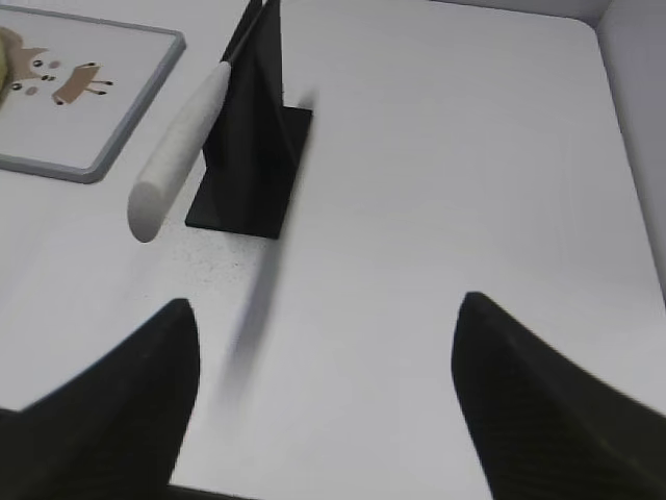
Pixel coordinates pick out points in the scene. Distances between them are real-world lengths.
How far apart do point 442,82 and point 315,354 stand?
0.33 m

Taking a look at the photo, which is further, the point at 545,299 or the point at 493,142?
the point at 493,142

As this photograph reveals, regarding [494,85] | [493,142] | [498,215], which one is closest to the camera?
[498,215]

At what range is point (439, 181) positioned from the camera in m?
0.46

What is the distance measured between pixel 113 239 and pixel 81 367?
10.6 cm

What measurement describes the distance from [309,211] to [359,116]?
0.13 meters

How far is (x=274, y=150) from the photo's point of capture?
445 millimetres

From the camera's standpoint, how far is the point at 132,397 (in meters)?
0.08

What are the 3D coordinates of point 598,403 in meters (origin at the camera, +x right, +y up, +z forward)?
(0.040, -0.026, 0.077)

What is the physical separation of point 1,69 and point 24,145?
0.321 ft

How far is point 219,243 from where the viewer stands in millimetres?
410

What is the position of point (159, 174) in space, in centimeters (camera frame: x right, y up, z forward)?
(-8.7, 2.8, 25.3)

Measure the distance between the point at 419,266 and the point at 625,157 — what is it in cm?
24.1

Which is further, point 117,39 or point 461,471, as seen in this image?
point 117,39

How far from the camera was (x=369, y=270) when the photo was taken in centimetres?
40.0

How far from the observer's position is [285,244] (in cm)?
41.2

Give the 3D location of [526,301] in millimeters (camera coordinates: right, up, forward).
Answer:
(145, -54, 389)

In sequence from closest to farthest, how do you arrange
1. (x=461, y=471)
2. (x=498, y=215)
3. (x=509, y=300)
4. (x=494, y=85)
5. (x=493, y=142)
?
(x=461, y=471) < (x=509, y=300) < (x=498, y=215) < (x=493, y=142) < (x=494, y=85)

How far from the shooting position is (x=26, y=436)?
0.231ft

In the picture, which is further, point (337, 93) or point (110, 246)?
point (337, 93)

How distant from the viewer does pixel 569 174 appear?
1.536ft

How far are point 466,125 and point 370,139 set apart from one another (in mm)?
98

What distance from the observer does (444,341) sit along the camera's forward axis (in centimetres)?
36.7
